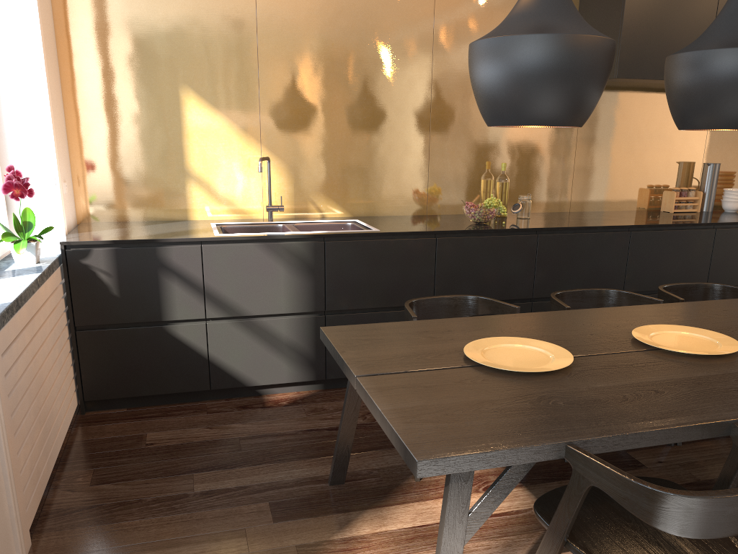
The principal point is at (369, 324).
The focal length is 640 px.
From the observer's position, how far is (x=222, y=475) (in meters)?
2.69

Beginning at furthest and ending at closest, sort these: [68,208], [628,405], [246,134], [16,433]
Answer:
[246,134]
[68,208]
[16,433]
[628,405]

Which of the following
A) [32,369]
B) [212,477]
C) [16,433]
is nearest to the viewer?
[16,433]

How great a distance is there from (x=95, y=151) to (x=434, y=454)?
2980 mm

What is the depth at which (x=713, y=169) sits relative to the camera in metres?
4.52

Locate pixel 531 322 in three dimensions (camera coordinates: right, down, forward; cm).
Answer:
(64, -1, 252)

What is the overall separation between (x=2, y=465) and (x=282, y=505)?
0.98m

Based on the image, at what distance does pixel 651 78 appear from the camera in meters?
3.86

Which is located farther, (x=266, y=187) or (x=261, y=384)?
(x=266, y=187)

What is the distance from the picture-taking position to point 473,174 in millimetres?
4220

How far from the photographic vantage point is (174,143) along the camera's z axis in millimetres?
3670

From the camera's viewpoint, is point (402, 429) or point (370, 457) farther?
point (370, 457)

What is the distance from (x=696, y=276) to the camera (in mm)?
4077

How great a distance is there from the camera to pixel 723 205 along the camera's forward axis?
4.63m

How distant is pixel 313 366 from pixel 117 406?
3.43 ft

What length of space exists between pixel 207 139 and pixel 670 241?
2.87 metres

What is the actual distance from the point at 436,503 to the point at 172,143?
252 centimetres

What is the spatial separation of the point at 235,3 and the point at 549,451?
3148 millimetres

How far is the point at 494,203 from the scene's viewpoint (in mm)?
3760

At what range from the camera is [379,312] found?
3546 mm

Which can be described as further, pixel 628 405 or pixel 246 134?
pixel 246 134

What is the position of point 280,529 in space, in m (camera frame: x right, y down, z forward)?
(-0.32, 0.74, 2.33)

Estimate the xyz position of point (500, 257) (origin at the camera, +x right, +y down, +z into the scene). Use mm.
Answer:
(755, -385, 3657)
